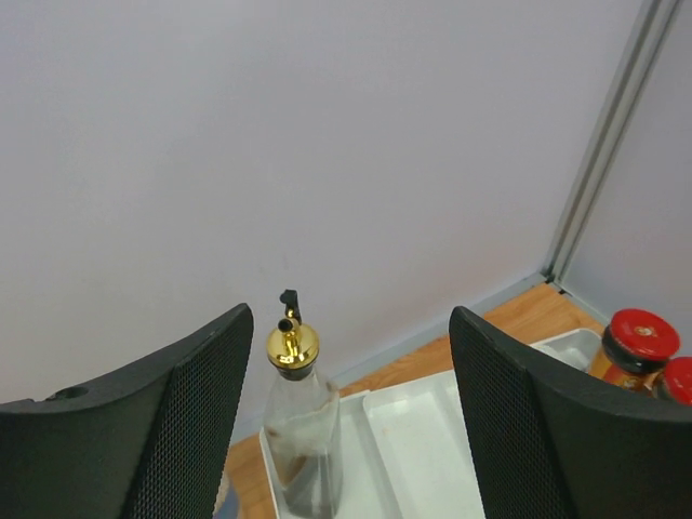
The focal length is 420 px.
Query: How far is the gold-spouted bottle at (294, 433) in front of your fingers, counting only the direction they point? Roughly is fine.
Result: Roughly 1 in ahead of the tips.
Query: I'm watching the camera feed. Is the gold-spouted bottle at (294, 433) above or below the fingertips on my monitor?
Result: In the image, the gold-spouted bottle at (294, 433) is below the fingertips.
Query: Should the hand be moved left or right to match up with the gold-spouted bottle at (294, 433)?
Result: Easy: left.
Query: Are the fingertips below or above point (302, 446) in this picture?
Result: In the picture, the fingertips are above point (302, 446).
